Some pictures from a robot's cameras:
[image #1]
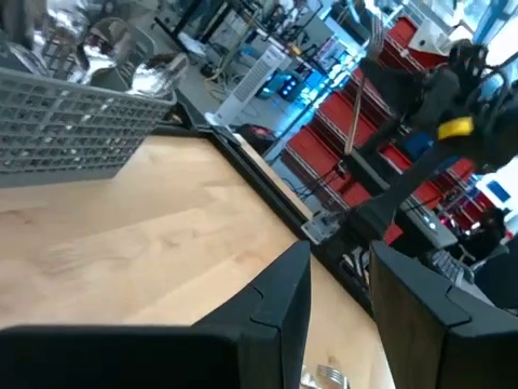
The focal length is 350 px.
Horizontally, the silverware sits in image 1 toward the left.
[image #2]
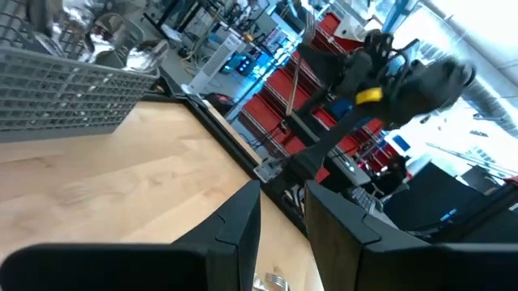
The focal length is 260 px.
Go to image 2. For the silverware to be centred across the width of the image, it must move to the right.
